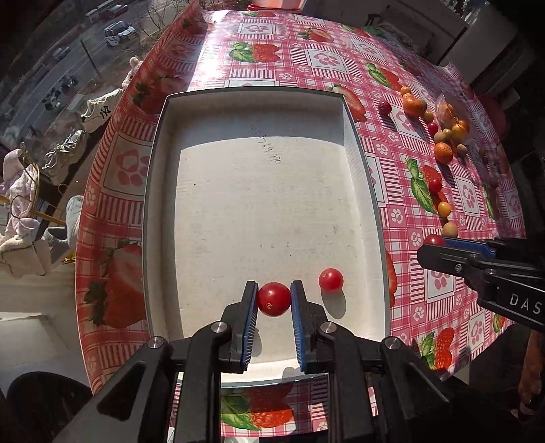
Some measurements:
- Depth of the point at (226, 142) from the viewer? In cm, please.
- Roughly 20.9 centimetres from the viewpoint.
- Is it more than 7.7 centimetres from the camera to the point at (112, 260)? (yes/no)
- yes
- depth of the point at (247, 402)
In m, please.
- It's roughly 0.162 metres from the lens.
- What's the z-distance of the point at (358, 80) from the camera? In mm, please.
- Somewhere near 269 millimetres.
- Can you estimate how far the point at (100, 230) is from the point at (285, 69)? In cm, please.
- Best guess: 32.5 centimetres.
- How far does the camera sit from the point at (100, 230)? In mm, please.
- 148 millimetres.
